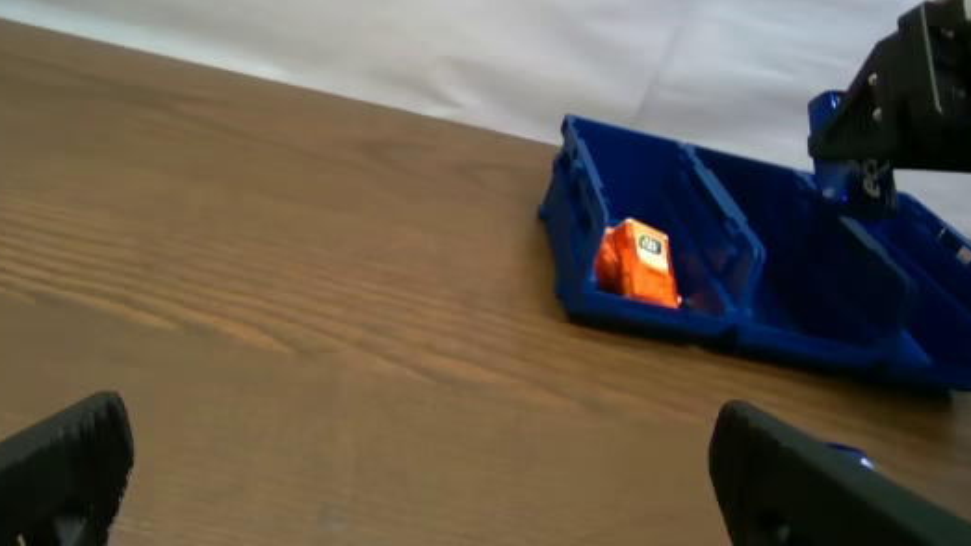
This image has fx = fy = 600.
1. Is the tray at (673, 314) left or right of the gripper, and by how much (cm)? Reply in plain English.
Should be 14.7 centimeters to the right.
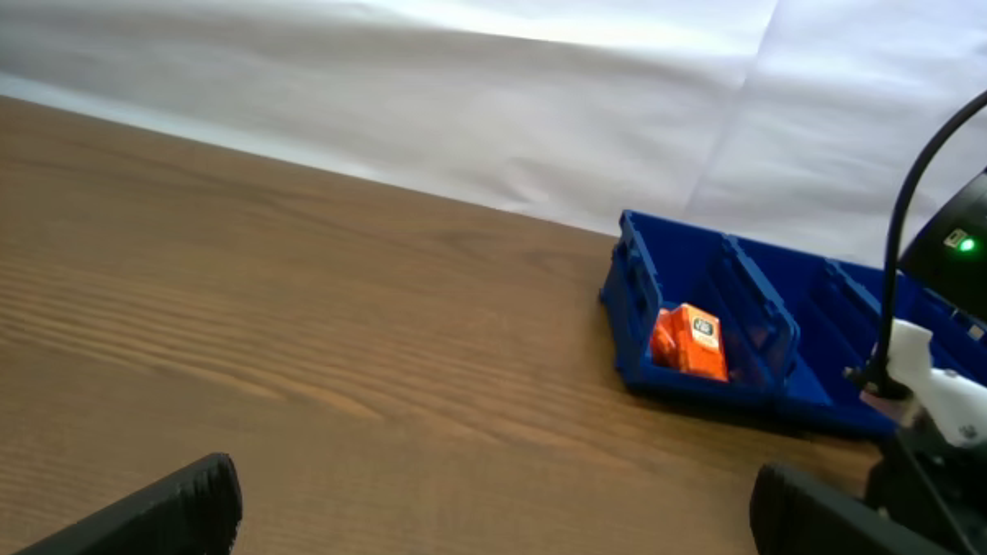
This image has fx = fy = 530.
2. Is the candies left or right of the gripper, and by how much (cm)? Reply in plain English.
Should be 13.3 centimeters to the right.
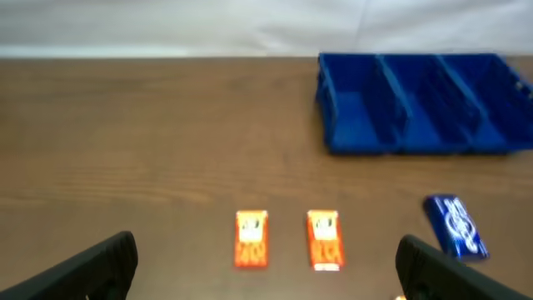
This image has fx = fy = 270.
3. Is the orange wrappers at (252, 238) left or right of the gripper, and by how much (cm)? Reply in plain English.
Should be 2.0 centimeters to the left.
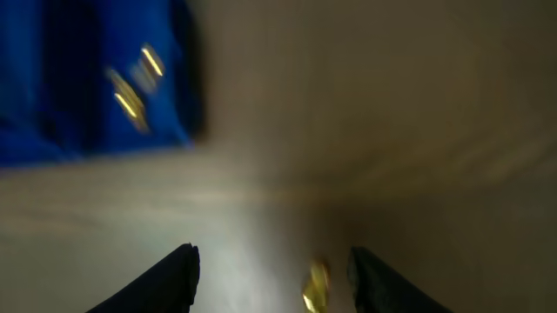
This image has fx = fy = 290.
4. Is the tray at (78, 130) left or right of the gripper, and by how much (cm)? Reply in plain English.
Should be 16.2 centimeters to the left.
